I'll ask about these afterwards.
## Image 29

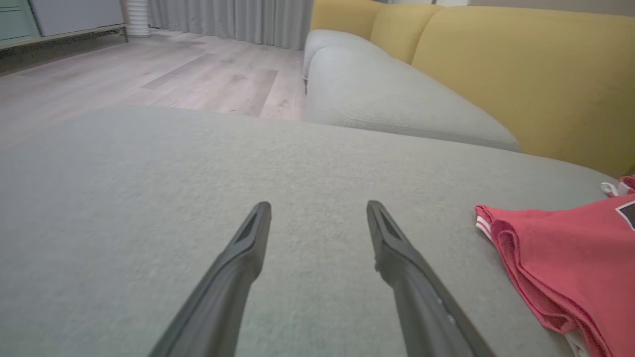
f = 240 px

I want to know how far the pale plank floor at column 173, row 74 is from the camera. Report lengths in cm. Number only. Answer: 167.4
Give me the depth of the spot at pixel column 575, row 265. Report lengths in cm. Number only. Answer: 18.9
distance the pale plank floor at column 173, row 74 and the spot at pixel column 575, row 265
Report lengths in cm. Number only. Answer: 211.3
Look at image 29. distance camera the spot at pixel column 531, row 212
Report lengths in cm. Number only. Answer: 23.3
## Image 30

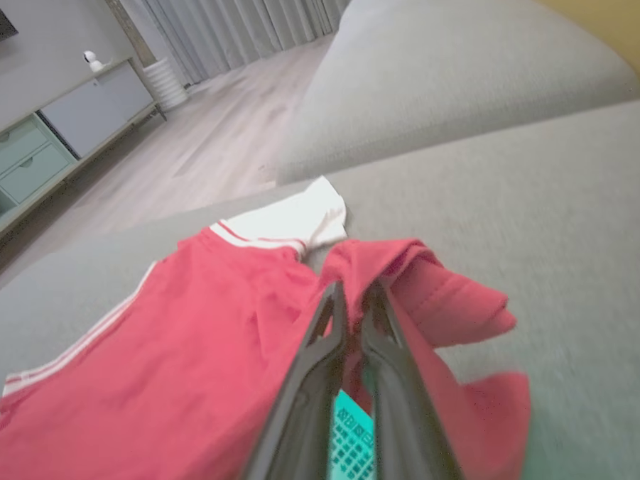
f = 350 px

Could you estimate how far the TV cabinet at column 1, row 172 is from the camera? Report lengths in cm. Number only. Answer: 184.2
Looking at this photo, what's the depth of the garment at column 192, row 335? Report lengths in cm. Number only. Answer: 25.5
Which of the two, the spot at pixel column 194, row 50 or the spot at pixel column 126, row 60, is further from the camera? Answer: spot at pixel column 194, row 50
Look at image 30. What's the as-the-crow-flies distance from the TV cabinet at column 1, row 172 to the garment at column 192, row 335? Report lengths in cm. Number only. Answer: 221.9
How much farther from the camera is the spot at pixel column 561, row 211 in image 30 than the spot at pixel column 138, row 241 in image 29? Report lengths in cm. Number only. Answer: 4.6
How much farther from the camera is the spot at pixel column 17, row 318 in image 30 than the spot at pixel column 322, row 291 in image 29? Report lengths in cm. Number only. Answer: 25.6
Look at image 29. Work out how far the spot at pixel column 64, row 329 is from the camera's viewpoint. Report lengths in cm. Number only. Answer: 12.8
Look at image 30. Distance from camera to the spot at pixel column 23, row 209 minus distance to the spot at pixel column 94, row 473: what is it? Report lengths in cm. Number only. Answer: 169.0
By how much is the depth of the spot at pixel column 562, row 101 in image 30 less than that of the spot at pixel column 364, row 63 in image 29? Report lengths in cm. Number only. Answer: 57.8
